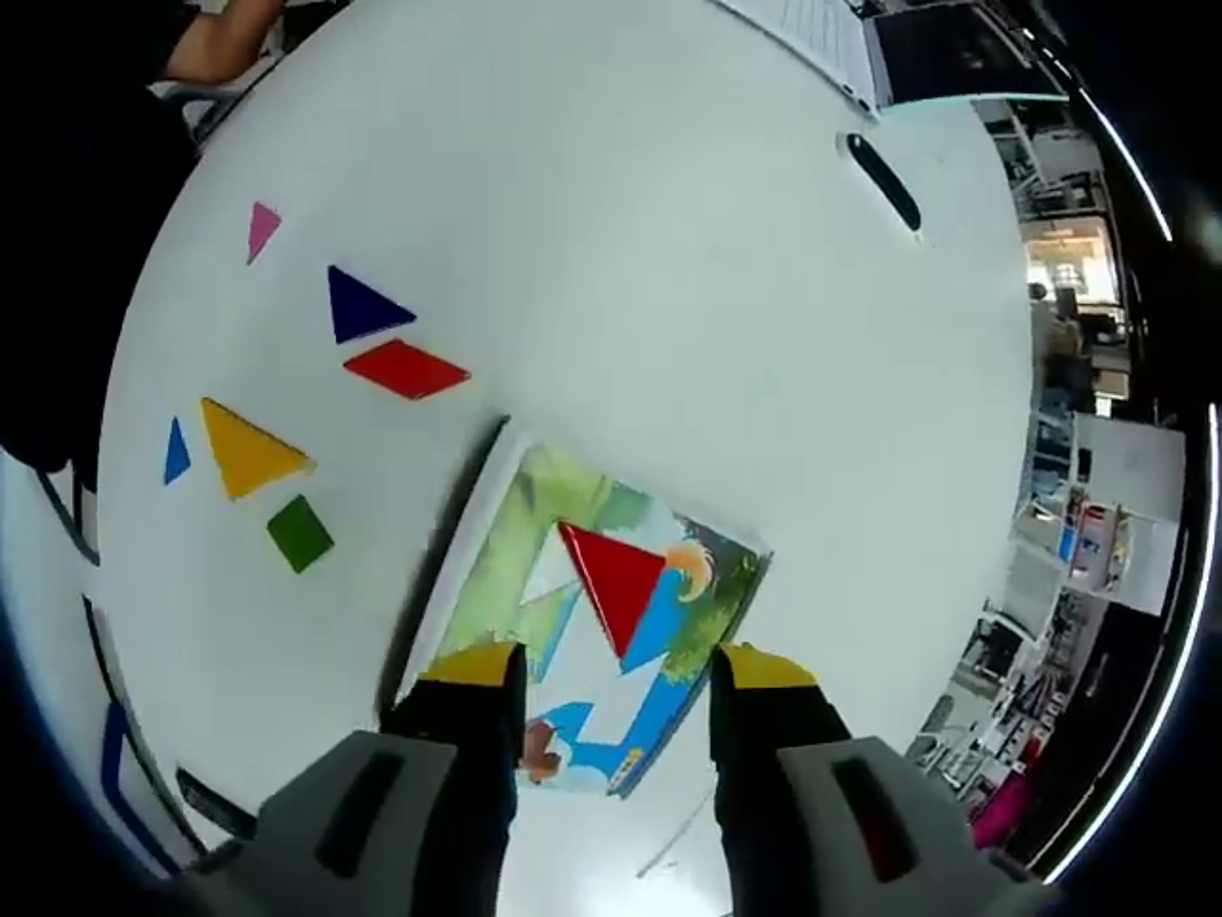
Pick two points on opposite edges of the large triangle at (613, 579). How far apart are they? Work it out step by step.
Actual span ≈ 4.2 cm
Edge pixels: (586, 592), (661, 557)
Span in the image = √((661 − 586)² + (592 − 557)²) = 83 px
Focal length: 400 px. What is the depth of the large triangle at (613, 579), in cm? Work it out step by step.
Depth = focal length × actual span / span in the image = 400 × 4.2 / 83 = 20.2 cm
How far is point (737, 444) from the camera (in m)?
0.23
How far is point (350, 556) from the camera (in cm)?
16.9
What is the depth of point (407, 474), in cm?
17.5
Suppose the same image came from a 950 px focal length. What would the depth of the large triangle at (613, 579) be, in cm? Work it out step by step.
Depth = focal length × actual span / span in the image = 950 × 4.2 / 83 = 48.1 cm
